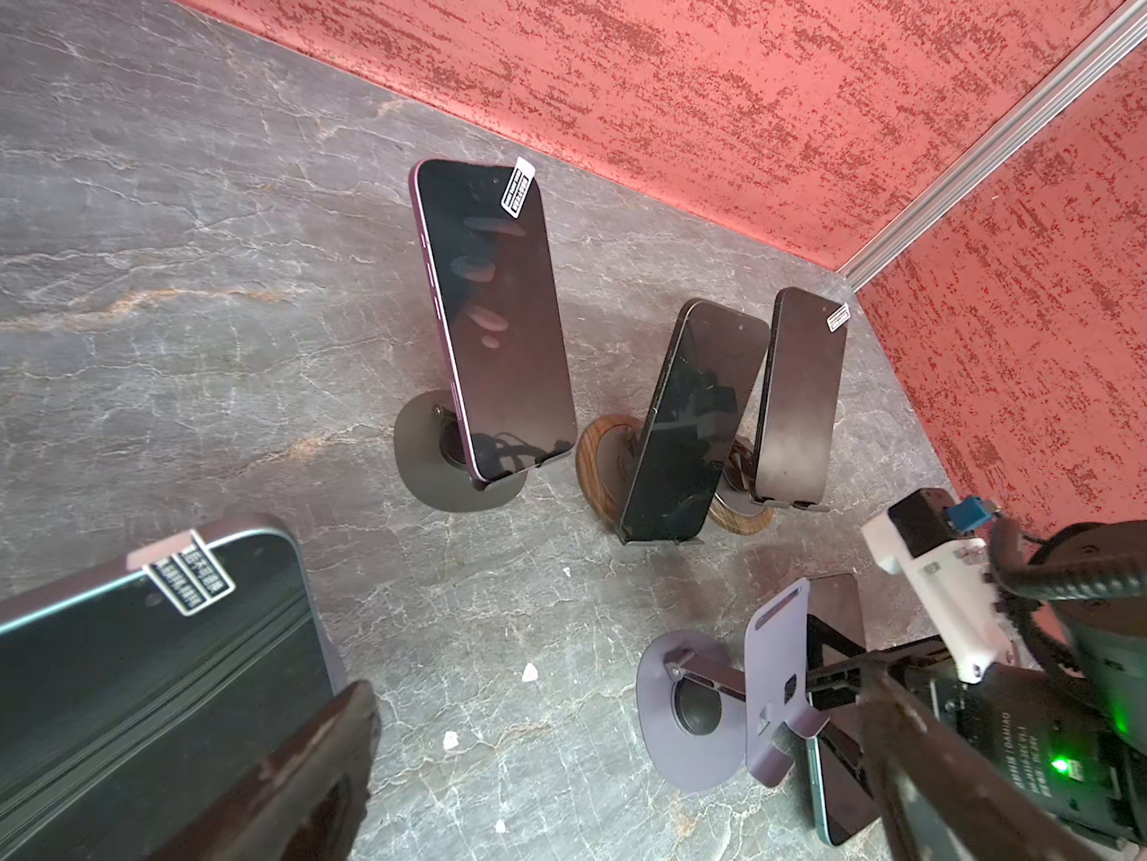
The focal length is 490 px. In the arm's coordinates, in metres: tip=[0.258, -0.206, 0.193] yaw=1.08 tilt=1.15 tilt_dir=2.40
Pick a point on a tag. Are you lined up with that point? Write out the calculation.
Tag: pixel (520, 181)
Where the gripper would land if lowered vertically: (418, 762)
Error right in the picture ≈ -0.028 m (as if seen from straight overhead; perspective puts the point's pixel right of the landing spot)
Error up in the picture ≈ 0.230 m
Picture right, in the arm's axes = (cos(yaw), sin(yaw)) = (cos(1.08), sin(1.08)) = (0.471, 0.882)
Picture up, in the arm's axes = (-sin(yaw), cos(yaw)) = (-0.882, 0.471)
Move = error right · picture right + error up · picture up = -0.028 · (0.471, 0.882) + 0.230 · (-0.882, 0.471) = (-0.216, 0.084) m
Goal = tip + move = (0.258, -0.206) + (-0.216, 0.084) = (0.042, -0.122) m
Distance to move = √((-0.216)² + 0.084²) = 0.232 m
Lined up (within 0.02 m)? 0.232 ≥ 0.02, so no
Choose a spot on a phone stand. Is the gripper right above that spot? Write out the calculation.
Phone stand: pixel (430, 458)
Where the gripper would land if lowered vertically: (418, 762)
Error right in the picture ≈ -0.026 m (as if seen from straight overhead; perspective puts the point's pixel right of the landing spot)
Error up in the picture ≈ 0.145 m
Picture right, in the arm's axes = (cos(yaw), sin(yaw)) = (cos(1.08), sin(1.08)) = (0.471, 0.882)
Picture up, in the arm's axes = (-sin(yaw), cos(yaw)) = (-0.882, 0.471)
Move = error right · picture right + error up · picture up = -0.026 · (0.471, 0.882) + 0.145 · (-0.882, 0.471) = (-0.140, 0.045) m
Goal = tip + move = (0.258, -0.206) + (-0.140, 0.045) = (0.118, -0.161) m
Distance to move = √((-0.140)² + 0.045²) = 0.147 m
Lined up (within 0.02 m)? 0.147 ≥ 0.02, so no
